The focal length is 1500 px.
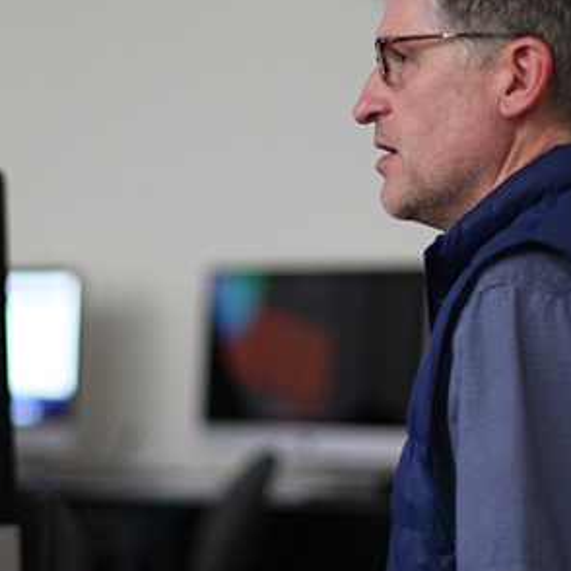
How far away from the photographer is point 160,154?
478 centimetres

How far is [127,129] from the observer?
4843mm

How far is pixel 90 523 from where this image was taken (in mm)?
4169

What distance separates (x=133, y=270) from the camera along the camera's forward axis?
15.8ft

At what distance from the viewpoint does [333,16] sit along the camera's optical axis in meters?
4.51

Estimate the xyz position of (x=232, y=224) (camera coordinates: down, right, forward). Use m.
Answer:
(-0.19, -0.17, 4.65)

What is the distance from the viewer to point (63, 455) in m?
4.74

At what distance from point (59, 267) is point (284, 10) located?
1047mm

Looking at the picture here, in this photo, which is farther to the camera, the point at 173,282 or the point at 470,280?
the point at 173,282

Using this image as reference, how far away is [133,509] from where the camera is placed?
4123mm

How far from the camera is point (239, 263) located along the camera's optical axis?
180 inches

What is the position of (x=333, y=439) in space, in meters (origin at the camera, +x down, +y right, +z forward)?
(0.44, 0.14, 4.31)

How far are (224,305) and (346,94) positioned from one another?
72cm

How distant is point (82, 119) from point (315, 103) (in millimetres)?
850

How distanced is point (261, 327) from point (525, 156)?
122 inches

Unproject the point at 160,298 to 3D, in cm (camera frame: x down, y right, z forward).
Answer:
(4, -40, 475)

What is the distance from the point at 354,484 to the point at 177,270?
105 centimetres

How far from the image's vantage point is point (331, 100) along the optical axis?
4507 millimetres

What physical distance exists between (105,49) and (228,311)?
1054mm

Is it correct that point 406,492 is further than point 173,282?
No

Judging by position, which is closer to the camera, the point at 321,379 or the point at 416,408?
the point at 416,408
